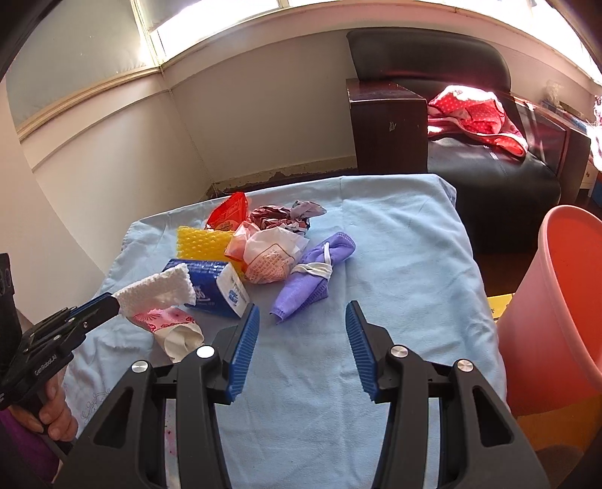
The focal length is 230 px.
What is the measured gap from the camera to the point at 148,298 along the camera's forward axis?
157mm

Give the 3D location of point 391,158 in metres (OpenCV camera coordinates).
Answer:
(0.217, -0.217, 0.503)

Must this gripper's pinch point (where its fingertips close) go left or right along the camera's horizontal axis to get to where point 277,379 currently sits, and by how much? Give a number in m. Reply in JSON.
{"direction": "left", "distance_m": 0.019}

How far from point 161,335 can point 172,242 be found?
0.657 feet

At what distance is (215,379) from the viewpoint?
0.066 meters

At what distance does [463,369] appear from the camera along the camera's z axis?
6.2cm

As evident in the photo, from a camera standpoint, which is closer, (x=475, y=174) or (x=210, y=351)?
(x=210, y=351)

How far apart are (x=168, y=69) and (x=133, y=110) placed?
343 mm

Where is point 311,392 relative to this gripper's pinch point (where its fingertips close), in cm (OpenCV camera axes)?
(0.6, 6.6, 1.2)

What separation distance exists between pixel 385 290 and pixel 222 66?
1.287 meters

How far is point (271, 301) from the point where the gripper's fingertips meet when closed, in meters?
0.085

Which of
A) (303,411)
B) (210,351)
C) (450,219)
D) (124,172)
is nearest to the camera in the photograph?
(210,351)

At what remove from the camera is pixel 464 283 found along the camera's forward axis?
0.154 meters

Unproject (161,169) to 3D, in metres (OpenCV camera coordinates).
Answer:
(-0.736, -0.410, 1.007)

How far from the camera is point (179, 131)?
1104 mm

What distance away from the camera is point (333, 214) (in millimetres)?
269

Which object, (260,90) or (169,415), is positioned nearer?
(169,415)

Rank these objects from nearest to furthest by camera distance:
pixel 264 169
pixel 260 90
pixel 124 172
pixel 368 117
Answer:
pixel 368 117 < pixel 124 172 < pixel 260 90 < pixel 264 169

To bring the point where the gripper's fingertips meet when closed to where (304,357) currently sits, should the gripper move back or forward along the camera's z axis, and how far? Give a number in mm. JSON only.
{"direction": "forward", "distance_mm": 34}

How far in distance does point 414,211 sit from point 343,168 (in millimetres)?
1163

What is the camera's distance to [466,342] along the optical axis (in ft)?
0.420

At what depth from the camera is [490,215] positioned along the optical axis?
0.512 metres

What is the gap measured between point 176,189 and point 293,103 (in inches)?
30.94

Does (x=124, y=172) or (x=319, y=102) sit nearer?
(x=124, y=172)

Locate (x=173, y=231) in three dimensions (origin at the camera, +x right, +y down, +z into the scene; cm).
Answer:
(-20.9, -2.6, 33.7)

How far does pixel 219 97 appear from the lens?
1014mm

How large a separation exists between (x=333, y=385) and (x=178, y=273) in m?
0.137
